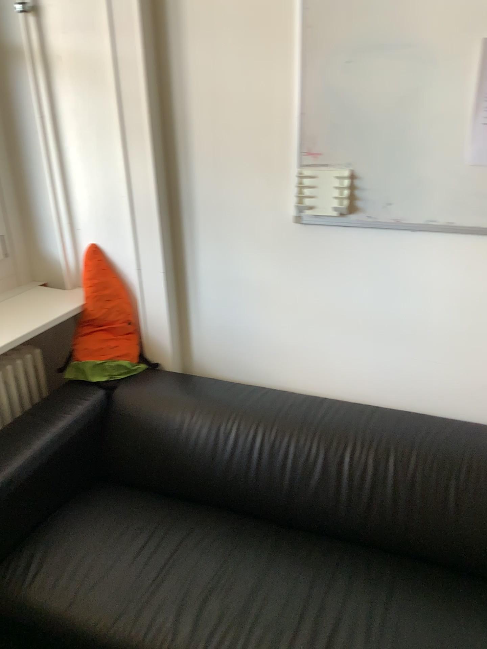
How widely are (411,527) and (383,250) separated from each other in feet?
2.61

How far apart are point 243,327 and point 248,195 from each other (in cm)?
47

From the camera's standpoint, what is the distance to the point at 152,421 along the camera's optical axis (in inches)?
71.0

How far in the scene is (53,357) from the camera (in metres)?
2.28

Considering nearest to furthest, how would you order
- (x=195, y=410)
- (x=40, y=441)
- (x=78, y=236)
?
(x=40, y=441)
(x=195, y=410)
(x=78, y=236)

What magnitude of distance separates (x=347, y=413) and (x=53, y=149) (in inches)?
54.6

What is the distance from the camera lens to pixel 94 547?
1534 mm

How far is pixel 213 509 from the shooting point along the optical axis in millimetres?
1723

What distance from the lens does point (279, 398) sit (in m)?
1.89

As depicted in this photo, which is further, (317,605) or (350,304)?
(350,304)

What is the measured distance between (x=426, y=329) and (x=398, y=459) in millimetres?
397

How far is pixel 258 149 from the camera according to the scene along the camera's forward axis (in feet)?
5.40

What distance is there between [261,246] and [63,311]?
0.75m

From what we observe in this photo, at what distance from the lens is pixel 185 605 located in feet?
4.37

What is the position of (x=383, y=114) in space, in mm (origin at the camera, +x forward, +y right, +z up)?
(1444, 378, 546)

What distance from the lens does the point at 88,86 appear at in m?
1.77

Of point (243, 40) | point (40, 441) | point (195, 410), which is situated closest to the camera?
point (243, 40)

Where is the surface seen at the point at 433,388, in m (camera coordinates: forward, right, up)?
(1.69, 0.60, -0.22)

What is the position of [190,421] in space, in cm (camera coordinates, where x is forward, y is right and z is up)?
(176, -17, -34)

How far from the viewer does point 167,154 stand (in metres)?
1.78

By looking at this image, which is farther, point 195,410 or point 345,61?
point 195,410

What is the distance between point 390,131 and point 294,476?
3.39 ft
